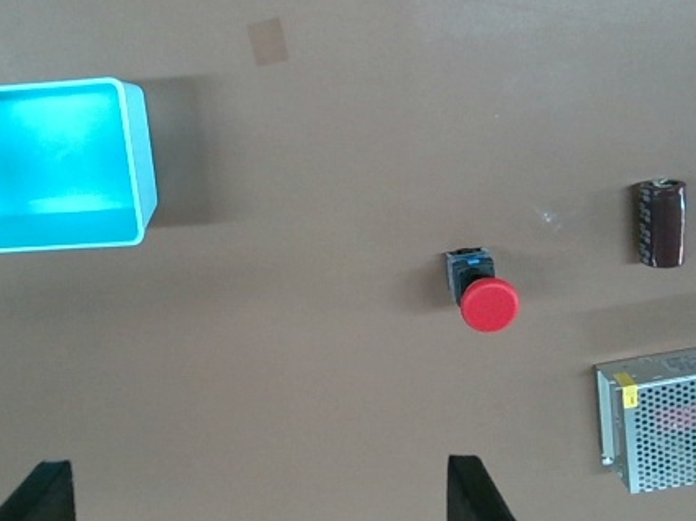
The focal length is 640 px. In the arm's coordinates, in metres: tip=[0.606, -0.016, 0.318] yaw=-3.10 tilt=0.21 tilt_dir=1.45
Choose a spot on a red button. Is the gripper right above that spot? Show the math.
Red button: at (489, 307)
Spot straight below the gripper: (304, 192)
Gap right in the picture: about 0.124 m
Gap up in the picture: about -0.064 m
Picture right, in the arm's axes = (cos(yaw), sin(yaw)) = (cos(-3.10), sin(-3.10)) = (-0.999, -0.042)
Picture up, in the arm's axes = (-sin(yaw), cos(yaw)) = (0.042, -0.999)
Move = gap right * picture right + gap up * picture up = 0.124 * (-0.999, -0.042) + (-0.064) * (0.042, -0.999) = (-0.127, 0.059) m
New position = tip + move = (0.606, -0.016) + (-0.127, 0.059) = (0.479, 0.043) m
Distance to move = sqrt((-0.127)^2 + 0.059^2) = 0.140 m
Lined up (within 0.02 m)? 0.140 >= 0.02, so no
